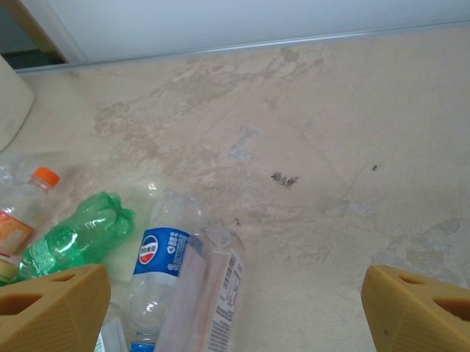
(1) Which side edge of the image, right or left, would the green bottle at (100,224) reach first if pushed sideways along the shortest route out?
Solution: left
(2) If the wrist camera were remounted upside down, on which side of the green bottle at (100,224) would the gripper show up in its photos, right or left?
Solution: left
